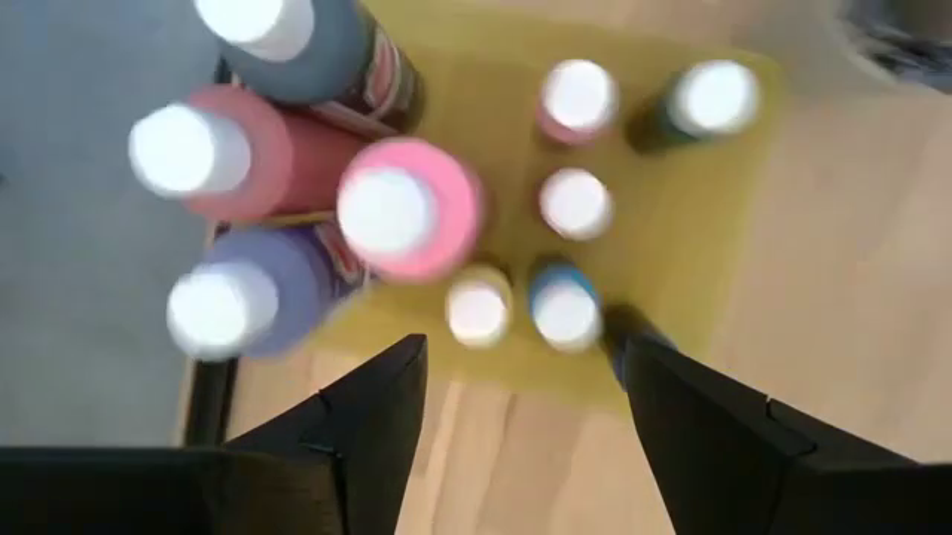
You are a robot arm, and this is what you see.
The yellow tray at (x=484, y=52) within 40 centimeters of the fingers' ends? yep
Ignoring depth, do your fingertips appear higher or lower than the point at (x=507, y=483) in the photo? higher
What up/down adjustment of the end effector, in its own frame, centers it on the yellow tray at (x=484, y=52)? 8.1 centimeters up
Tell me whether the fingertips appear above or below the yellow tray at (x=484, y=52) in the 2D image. below
